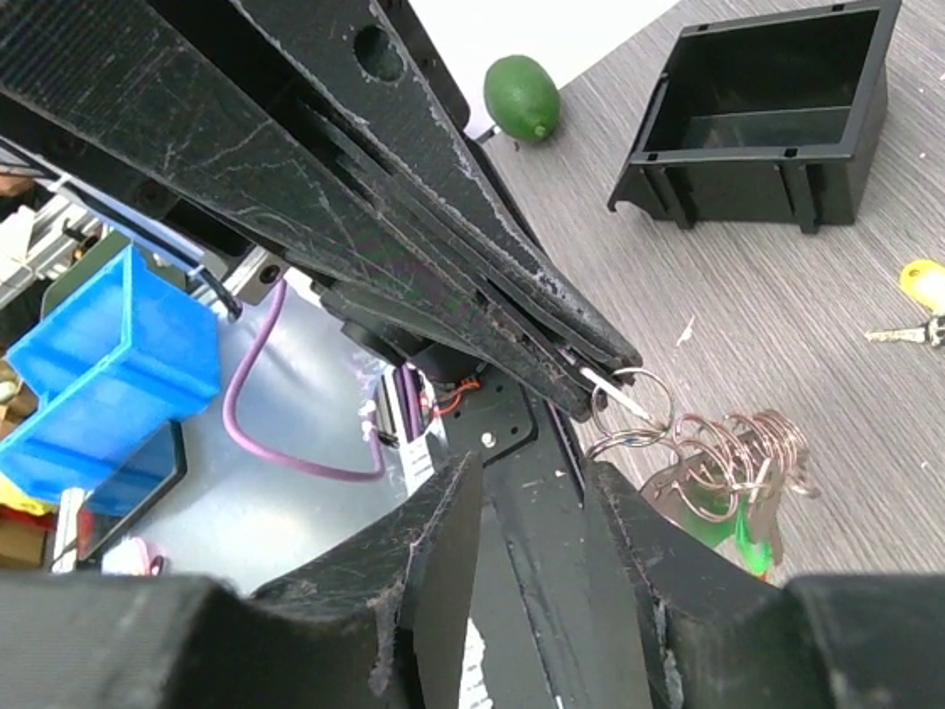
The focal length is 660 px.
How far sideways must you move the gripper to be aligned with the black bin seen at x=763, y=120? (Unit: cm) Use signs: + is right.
16.8

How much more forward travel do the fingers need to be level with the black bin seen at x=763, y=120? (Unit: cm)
39.5

